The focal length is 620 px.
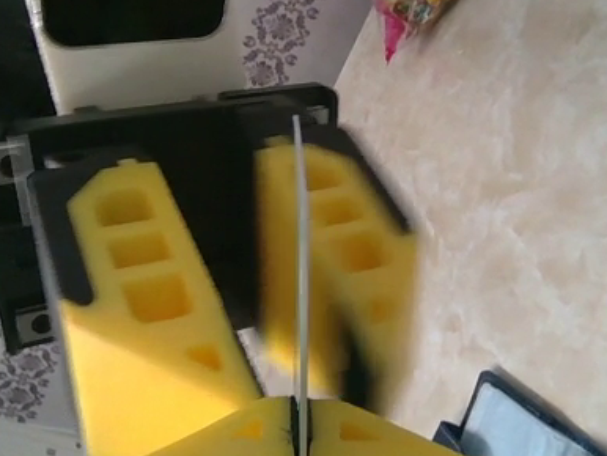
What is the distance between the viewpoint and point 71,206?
12.0cm

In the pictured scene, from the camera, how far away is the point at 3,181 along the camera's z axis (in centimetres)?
15.1

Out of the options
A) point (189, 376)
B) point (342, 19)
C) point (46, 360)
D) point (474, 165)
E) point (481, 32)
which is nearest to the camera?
point (189, 376)

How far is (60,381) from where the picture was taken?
0.82m

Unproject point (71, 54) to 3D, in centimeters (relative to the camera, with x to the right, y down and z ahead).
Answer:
(-5.4, -4.1, 14.3)

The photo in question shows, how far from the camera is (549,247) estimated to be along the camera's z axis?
36.3 centimetres

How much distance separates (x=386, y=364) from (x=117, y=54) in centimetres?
9.6

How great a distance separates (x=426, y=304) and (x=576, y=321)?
130 mm

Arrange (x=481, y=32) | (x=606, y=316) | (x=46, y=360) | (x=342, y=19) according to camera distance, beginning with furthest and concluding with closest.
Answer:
1. (x=46, y=360)
2. (x=342, y=19)
3. (x=481, y=32)
4. (x=606, y=316)

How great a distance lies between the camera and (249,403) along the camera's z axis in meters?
0.10

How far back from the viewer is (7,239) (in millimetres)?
151

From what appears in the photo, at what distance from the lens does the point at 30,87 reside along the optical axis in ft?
0.65

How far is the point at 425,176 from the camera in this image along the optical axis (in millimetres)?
495

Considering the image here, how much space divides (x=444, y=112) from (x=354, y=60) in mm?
210

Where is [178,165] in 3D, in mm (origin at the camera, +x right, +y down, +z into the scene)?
(-32, -16, 157)

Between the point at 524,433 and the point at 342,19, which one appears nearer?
the point at 524,433

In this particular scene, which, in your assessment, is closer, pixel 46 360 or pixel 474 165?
pixel 474 165

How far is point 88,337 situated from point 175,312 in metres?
0.02

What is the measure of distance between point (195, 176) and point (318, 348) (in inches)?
2.28

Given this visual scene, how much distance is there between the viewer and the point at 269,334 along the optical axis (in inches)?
6.57

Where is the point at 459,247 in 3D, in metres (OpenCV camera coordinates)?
(0.109, 0.014, 0.435)

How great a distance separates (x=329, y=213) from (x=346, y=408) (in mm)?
54
